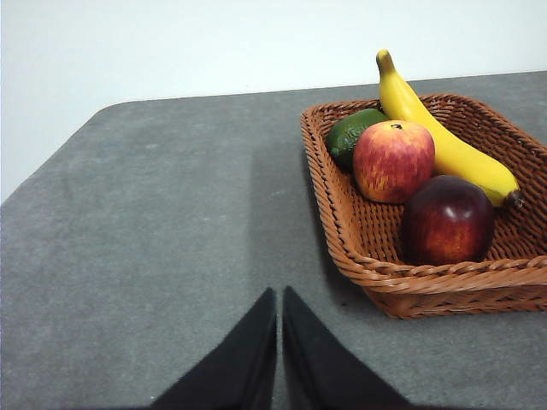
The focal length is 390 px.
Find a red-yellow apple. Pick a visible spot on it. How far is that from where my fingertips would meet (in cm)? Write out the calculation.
Where the fingertips would meet: at (283, 298), depth ≈ 12.3 cm
Red-yellow apple: at (394, 154), depth ≈ 31.9 cm
Forward = object depth - fingertip depth = 31.9 - 12.3 = 19.6 cm
Right of the fingertips ≈ 9.3 cm
Down from the fingertips ≈ -7.2 cm
Distance = √(forward² + right² + down²) = √(19.6² + 9.3² + (-7.2)²) = 22.9 cm
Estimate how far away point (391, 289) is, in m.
0.208
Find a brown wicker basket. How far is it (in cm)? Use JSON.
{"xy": [508, 281], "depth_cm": 20.4}
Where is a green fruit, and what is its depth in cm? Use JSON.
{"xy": [340, 141], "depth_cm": 38.6}
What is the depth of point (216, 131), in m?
0.558
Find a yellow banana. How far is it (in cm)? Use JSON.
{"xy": [456, 158], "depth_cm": 34.6}
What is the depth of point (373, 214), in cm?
34.4
